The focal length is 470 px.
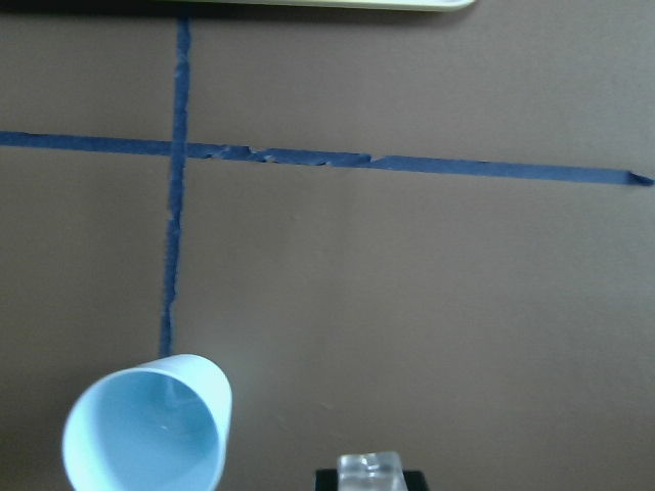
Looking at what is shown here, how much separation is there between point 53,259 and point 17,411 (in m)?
0.103

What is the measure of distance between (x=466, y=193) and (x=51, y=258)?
10.95 inches

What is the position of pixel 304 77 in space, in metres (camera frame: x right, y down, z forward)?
(-0.016, -0.112, 0.317)

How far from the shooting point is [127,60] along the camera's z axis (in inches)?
12.40

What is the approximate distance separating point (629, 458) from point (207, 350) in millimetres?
291

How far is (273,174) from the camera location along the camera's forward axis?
0.315m

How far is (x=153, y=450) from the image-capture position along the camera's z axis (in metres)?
0.286

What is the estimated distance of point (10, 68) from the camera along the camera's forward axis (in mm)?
314

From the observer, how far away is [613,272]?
31.8cm

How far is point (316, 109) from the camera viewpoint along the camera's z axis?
0.316 meters

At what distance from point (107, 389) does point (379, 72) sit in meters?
0.253

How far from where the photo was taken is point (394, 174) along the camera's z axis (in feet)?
1.038

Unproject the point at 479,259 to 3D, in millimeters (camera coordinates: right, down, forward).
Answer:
(101, 10, 316)

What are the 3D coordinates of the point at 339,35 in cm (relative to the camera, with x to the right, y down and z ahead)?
(0.7, -14.0, 31.8)

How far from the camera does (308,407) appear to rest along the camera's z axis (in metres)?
0.313

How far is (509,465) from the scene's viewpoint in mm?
314

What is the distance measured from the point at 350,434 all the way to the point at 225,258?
0.143m

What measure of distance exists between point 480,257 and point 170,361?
205mm
